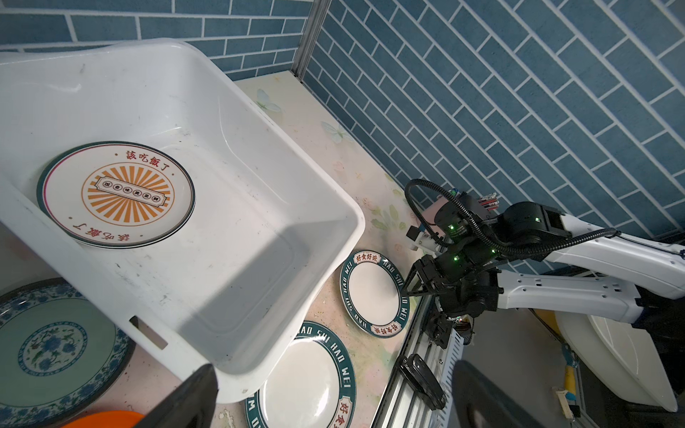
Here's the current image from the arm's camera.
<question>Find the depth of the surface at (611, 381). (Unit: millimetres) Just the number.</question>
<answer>612</answer>
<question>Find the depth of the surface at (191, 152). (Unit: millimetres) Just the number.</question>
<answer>467</answer>
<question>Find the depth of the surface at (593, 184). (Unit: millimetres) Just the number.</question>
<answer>578</answer>
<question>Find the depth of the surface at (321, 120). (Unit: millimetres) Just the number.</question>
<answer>731</answer>
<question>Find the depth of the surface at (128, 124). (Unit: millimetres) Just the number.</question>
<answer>394</answer>
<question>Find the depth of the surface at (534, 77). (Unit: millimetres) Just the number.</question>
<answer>540</answer>
